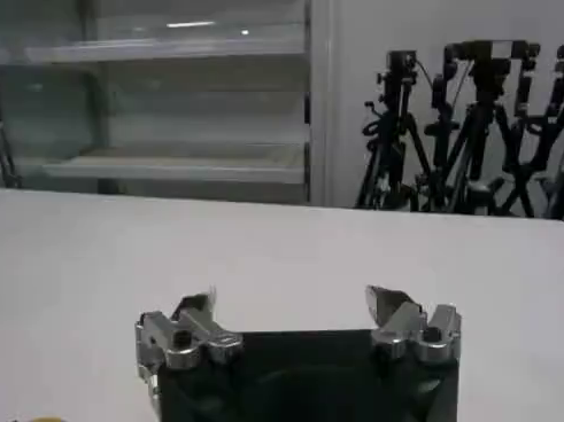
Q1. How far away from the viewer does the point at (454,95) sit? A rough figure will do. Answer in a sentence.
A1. Seen from the camera, the point at (454,95) lies at a depth of 138cm.

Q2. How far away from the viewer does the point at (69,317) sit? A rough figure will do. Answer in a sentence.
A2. Seen from the camera, the point at (69,317) lies at a depth of 37cm.

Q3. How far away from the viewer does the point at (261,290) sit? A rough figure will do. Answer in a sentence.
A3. Seen from the camera, the point at (261,290) lies at a depth of 41cm.

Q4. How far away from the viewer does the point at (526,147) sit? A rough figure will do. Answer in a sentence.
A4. Seen from the camera, the point at (526,147) lies at a depth of 133cm.

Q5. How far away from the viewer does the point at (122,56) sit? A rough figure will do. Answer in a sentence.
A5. Seen from the camera, the point at (122,56) lies at a depth of 112cm.

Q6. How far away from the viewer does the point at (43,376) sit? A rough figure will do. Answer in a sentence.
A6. Seen from the camera, the point at (43,376) lies at a depth of 30cm.

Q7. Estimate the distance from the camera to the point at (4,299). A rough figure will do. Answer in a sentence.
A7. The distance between the lens and the point at (4,299) is 40cm.

